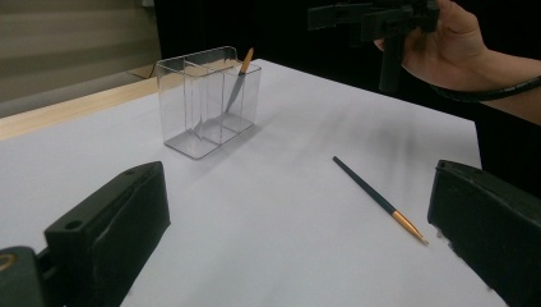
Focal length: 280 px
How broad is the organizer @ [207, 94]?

130 millimeters

